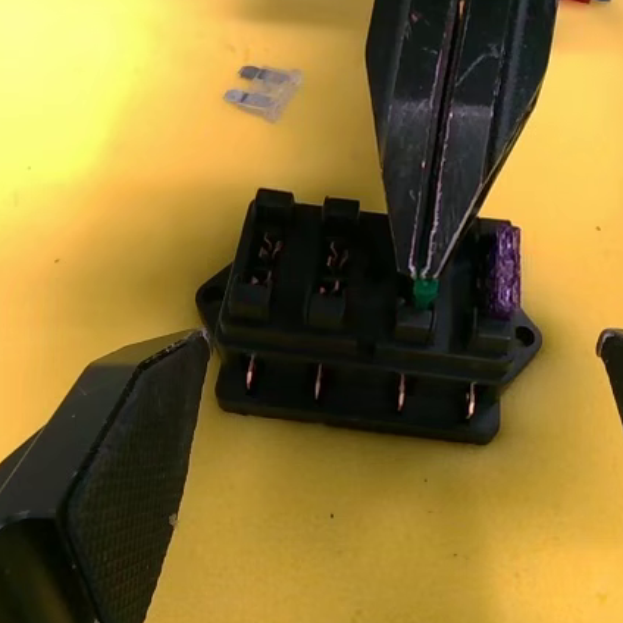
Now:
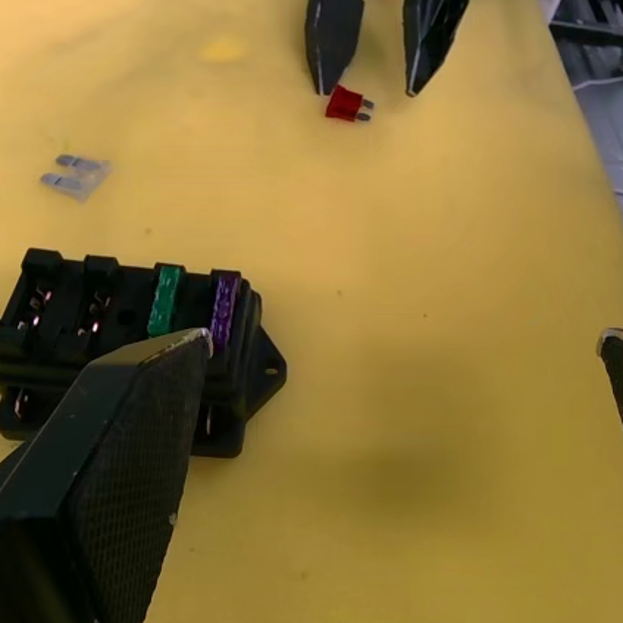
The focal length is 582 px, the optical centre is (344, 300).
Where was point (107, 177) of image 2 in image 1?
[298, 89]
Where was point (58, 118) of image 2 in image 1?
[234, 21]
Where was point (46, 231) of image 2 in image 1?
[239, 157]
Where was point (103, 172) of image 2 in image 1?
[293, 84]
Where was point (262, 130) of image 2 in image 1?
hidden
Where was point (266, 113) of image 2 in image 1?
hidden
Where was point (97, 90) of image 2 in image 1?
out of view
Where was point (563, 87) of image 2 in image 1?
out of view
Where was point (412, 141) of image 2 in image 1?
out of view
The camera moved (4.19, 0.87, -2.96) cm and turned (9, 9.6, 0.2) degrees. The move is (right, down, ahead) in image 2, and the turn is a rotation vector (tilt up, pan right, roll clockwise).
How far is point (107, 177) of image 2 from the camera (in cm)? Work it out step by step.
In image 1: (298, 89)
Lens distortion: small
Corrected for the turn = (298, 89) rotated by (-9, -9.6, -0.2) degrees = (201, 184)
Disparity in x = 201 - 107 = 94 px
Pixels from centre = 201 - 344 = -143 px
Depth = (focal length * move right - pixels from centre * move ahead) / disparity = (582 * 4.19 - (-143) * (-2.96)) / 94 = (2438.58 - 423.28) / 94 = 2015.3 / 94 = 21.4 cm
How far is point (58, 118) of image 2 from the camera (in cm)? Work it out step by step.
In image 1: (234, 21)
Lens distortion: small
Corrected for the turn = (234, 21) rotated by (-9, -9.6, -0.2) degrees = (138, 117)
Disparity in x = 138 - 58 = 80 px
Pixels from centre = 138 - 344 = -206 px
Depth = (focal length * move right - pixels from centre * move ahead) / disparity = (582 * 4.19 - (-206) * (-2.96)) / 80 = (2438.58 - 609.76) / 80 = 1828.82 / 80 = 22.9 cm
